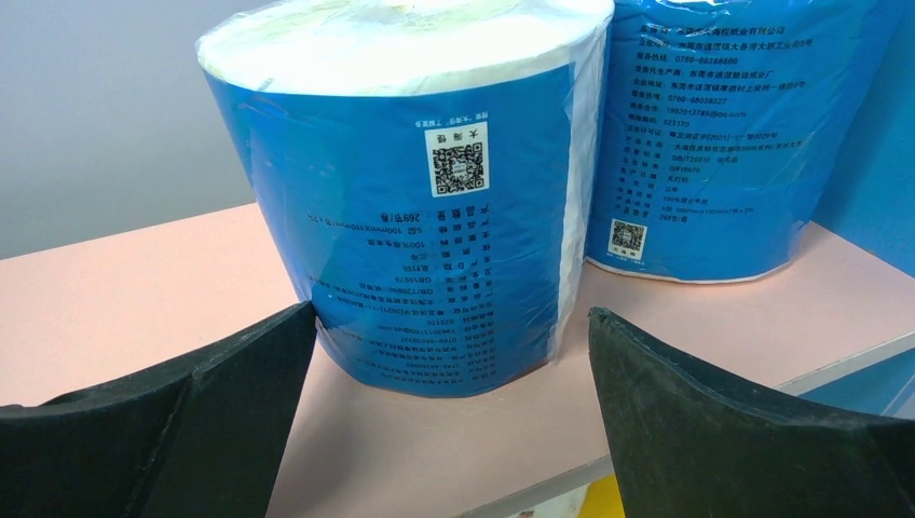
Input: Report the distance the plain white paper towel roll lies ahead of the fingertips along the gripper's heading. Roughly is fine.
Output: 11 millimeters
